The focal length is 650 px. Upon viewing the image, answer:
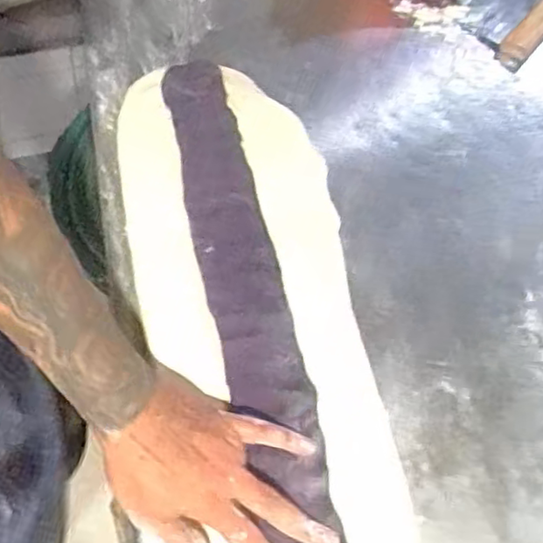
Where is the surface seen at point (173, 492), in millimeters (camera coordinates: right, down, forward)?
(-68, 152, 450)

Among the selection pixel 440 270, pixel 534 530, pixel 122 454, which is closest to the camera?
pixel 122 454

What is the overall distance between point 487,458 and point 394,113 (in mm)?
341

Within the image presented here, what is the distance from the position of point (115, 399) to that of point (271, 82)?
0.395m

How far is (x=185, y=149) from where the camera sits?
61.1cm

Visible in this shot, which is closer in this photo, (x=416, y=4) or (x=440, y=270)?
(x=440, y=270)

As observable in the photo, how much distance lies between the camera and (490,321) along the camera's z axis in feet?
1.917

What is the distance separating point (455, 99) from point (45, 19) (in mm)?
1310

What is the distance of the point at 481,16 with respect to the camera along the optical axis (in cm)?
69.7

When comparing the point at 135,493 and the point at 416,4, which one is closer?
the point at 135,493

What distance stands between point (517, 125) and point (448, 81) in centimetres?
8.3

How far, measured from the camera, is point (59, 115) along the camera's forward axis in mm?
1734

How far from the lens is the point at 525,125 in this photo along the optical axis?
0.657 m

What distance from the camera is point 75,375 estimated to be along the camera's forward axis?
1.348 ft

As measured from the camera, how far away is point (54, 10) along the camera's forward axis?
1605 mm

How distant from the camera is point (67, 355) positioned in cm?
40.6

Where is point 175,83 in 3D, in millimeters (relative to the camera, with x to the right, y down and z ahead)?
(-97, -190, 643)

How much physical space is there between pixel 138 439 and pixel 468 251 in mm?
351

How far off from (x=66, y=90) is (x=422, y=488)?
58.39 inches

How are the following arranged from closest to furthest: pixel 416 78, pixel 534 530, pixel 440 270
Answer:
pixel 534 530 → pixel 440 270 → pixel 416 78

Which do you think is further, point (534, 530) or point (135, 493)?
point (534, 530)

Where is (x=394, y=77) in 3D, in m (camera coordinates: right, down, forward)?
(0.129, -0.203, 0.676)

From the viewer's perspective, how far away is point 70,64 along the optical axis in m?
1.631
